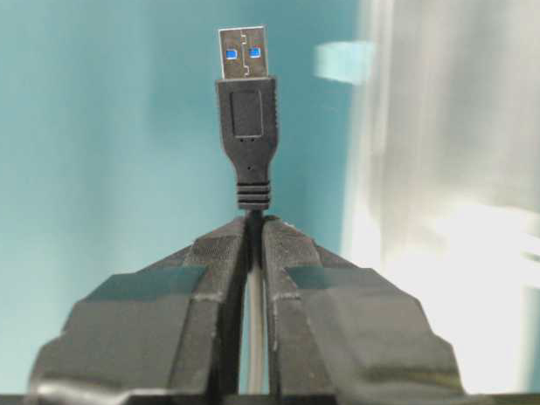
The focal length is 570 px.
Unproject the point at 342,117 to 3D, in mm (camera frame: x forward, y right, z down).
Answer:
(199, 25, -30)

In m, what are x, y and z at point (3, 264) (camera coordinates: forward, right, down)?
(0.212, -0.100, 0.023)

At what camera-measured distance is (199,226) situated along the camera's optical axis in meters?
0.21

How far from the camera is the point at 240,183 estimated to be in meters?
0.15

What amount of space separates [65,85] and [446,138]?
0.420 ft

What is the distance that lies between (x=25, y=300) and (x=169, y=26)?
11.8 centimetres

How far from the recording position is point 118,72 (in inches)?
7.52

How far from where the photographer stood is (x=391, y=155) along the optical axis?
0.621 feet

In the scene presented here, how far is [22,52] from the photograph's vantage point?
0.19 meters

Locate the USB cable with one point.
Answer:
[246, 117]

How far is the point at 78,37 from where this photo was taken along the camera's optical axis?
18.6cm

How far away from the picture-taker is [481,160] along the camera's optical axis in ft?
0.62

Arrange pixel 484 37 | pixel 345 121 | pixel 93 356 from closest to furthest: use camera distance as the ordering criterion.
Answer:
pixel 93 356 < pixel 484 37 < pixel 345 121

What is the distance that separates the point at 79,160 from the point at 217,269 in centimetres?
11.6

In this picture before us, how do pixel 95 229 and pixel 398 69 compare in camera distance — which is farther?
pixel 95 229

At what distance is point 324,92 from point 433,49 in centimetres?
3.8

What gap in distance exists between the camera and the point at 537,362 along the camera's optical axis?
0.23m

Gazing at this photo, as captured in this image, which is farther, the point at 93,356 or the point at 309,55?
the point at 309,55
